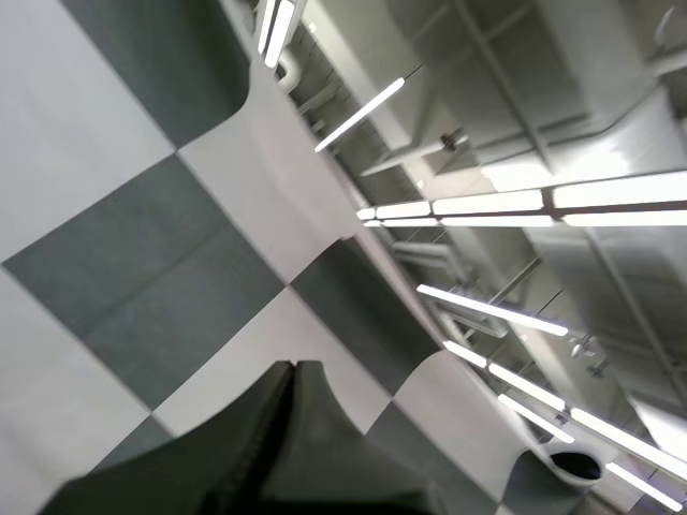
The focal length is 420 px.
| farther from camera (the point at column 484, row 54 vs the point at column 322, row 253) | The point at column 484, row 54. |
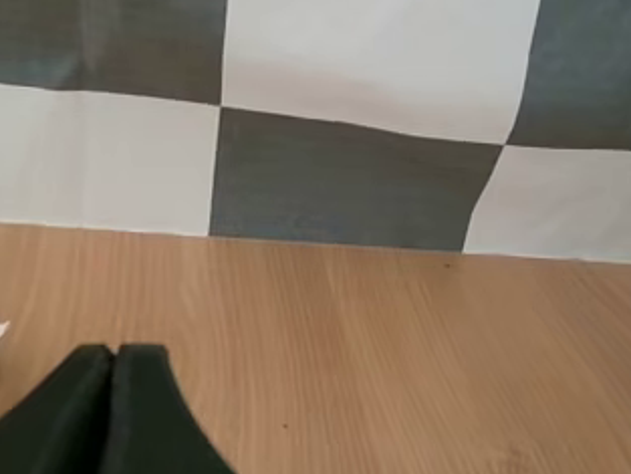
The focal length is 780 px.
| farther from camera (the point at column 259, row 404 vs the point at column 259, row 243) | The point at column 259, row 243. |
